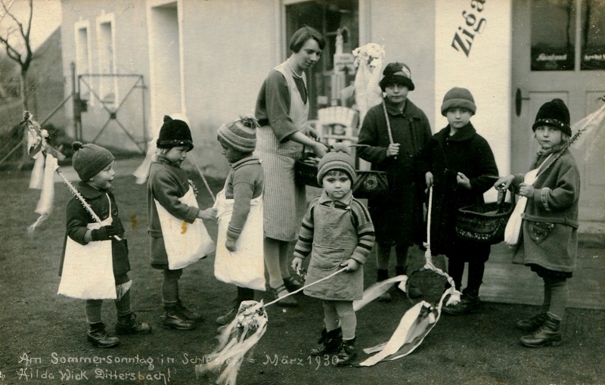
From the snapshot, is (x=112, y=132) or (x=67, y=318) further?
(x=112, y=132)

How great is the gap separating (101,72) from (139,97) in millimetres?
1053

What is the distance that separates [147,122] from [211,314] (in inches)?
319

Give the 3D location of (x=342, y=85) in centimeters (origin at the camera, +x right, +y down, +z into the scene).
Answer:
(48, -131, 760)

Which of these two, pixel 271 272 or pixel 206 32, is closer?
pixel 271 272

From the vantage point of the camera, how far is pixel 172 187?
13.5ft

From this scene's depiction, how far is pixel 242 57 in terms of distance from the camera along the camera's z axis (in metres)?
8.52

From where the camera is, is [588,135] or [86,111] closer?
[588,135]

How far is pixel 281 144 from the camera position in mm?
4605

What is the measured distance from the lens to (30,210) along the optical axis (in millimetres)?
7941

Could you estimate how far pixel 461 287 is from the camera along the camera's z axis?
4766mm

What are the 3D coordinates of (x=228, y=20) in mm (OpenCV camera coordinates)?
(-1031, -2375, 8641)

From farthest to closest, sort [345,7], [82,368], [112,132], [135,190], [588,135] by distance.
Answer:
1. [112,132]
2. [135,190]
3. [345,7]
4. [588,135]
5. [82,368]

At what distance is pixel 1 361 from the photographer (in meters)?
3.74

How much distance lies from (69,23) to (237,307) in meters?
5.02

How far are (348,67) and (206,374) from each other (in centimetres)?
496

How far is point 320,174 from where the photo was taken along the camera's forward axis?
3668 millimetres

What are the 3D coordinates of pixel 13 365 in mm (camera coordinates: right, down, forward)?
(-1704, 1020, 3680)

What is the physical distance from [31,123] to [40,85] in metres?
10.7

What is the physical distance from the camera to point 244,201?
4055 mm

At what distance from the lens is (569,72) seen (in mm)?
6125

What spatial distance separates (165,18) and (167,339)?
672 centimetres

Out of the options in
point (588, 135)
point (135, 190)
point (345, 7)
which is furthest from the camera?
point (135, 190)
